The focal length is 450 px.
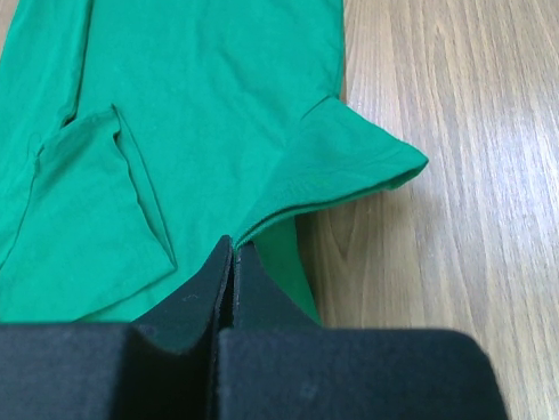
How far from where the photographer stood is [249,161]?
333 mm

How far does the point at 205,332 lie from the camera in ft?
0.241

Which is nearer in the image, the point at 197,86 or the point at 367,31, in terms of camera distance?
the point at 367,31

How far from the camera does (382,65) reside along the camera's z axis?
1.066 feet

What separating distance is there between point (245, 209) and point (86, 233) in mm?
137

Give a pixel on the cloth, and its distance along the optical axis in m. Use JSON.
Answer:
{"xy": [195, 83], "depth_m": 0.367}

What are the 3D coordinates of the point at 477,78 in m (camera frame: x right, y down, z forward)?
(0.132, -0.088, 0.301)

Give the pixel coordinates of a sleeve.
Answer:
(349, 158)

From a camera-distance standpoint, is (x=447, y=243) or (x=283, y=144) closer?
(x=447, y=243)

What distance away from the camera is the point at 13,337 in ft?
0.109

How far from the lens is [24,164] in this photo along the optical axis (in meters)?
0.391

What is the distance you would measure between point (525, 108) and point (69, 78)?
0.380m

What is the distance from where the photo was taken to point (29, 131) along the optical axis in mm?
406

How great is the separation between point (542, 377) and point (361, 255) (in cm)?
11.4

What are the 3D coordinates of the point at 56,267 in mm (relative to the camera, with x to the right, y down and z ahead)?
(-180, 46, 351)

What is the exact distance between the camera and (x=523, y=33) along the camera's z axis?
0.988ft

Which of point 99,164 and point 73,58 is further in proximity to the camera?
point 73,58

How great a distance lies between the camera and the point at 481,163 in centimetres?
28.4

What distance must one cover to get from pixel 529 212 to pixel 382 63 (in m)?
0.142
